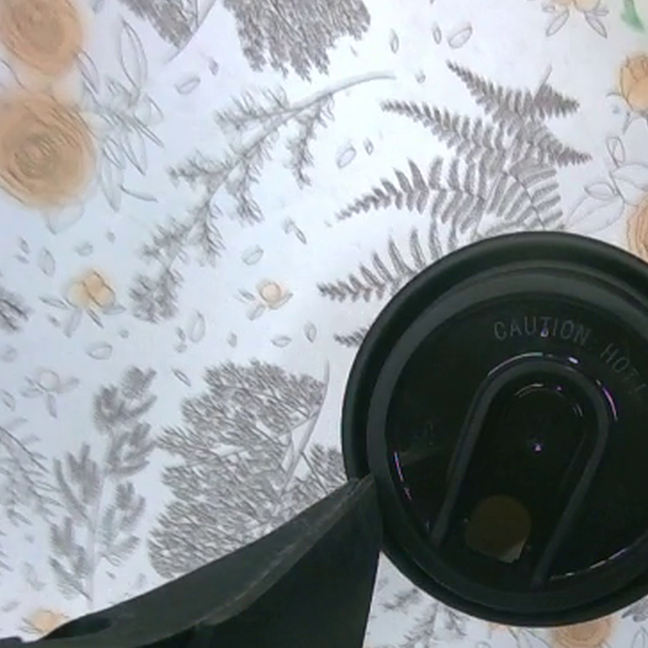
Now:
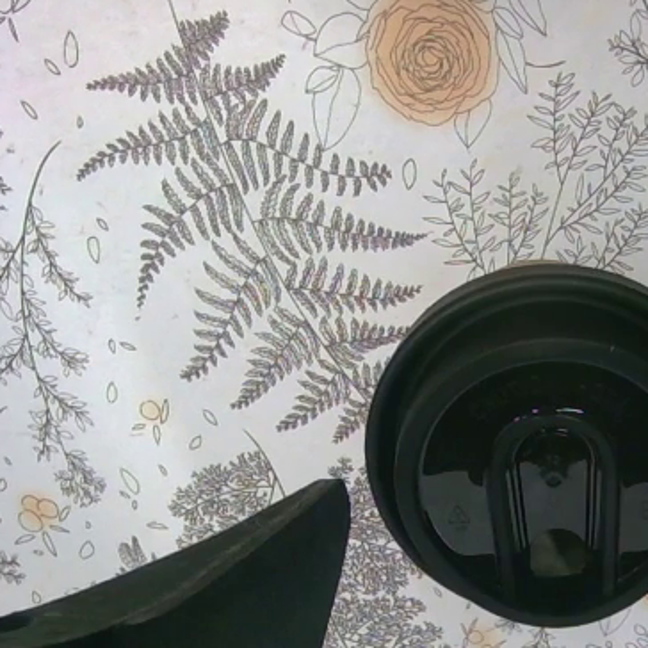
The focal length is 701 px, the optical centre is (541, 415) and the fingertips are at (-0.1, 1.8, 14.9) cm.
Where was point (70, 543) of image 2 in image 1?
[91, 335]
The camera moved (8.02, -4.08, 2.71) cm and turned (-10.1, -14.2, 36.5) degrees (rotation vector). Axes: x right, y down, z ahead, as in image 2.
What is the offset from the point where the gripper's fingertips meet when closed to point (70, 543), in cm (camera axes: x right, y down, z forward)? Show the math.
In image 1: (91, 335)
Lens distortion: small
Without the rotation = (91, 335) rotated by (10.1, 14.2, -36.5) degrees = (296, 436)
Shift in x = 296 − 70 = 226 px
Pixels from centre = 296 − 541 = -245 px
Depth = (focal length × move right − pixels from centre × move ahead) / shift = (701 × 8.02 − (-245) × 2.71) / 226 = (5622.02 − (-663.95)) / 226 = 6285.97 / 226 = 27.8 cm
Right of the camera ≈ -19.0 cm
Down from the camera ≈ 5.2 cm
Offset = (right, down, depth) − fingertips = (-19.0, 5.2, 27.8) − (-0.1, 1.8, 14.9) = (-18.9, 3.4, 12.9) cm
Between the fingers? no
